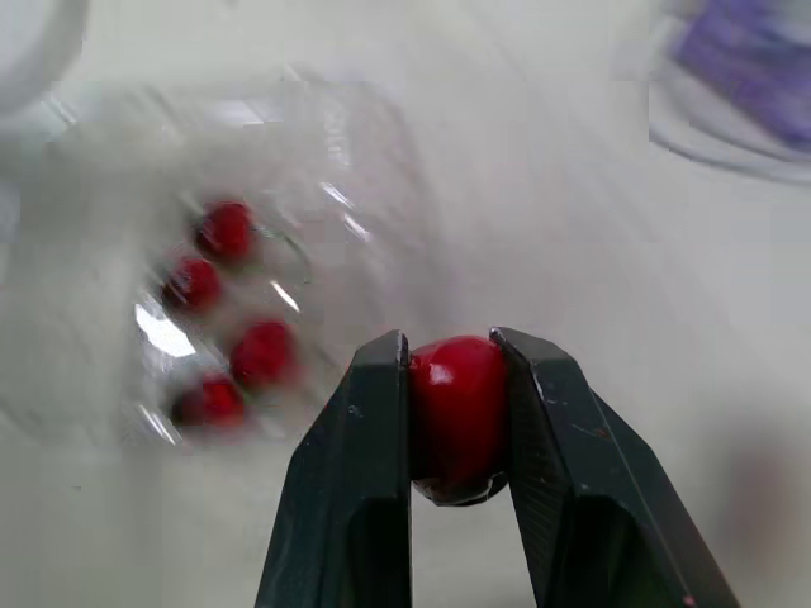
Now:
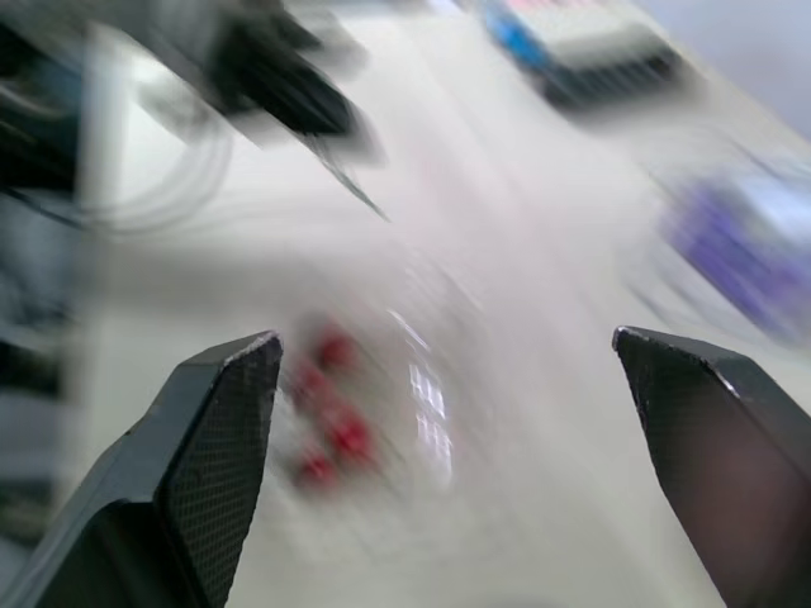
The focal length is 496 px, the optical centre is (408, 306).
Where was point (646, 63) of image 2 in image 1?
out of view
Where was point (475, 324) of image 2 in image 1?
[447, 198]
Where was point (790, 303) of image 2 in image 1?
out of view
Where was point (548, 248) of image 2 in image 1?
[530, 91]
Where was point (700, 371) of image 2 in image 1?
on the gripper
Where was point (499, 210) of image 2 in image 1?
[461, 49]
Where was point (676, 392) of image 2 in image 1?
on the gripper
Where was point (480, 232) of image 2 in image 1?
[439, 78]
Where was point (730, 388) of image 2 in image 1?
on the gripper
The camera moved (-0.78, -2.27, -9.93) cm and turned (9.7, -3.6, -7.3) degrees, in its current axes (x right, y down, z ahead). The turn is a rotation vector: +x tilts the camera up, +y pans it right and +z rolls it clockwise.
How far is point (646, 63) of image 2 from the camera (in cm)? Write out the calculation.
Same point in image 1: out of view, so can't triangulate
Depth by eye ≈ 59.3 cm
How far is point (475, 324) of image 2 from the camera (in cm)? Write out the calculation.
Same point in image 1: (447, 198)
Lens distortion: small
Corrected for the turn = (447, 198) rotated by (-9.7, 3.6, 7.3) degrees = (485, 291)
Shift in y = 291 - 324 = -33 px
Pixels from centre = 291 - 306 = -15 px
Depth = (focal length · move down - pixels from centre · move ahead) / shift = (496 · (-2.27) - (-15) · (-9.93)) / (-33) = (-1125.92 - 148.95) / (-33) = -1274.87 / (-33) = 38.6 cm
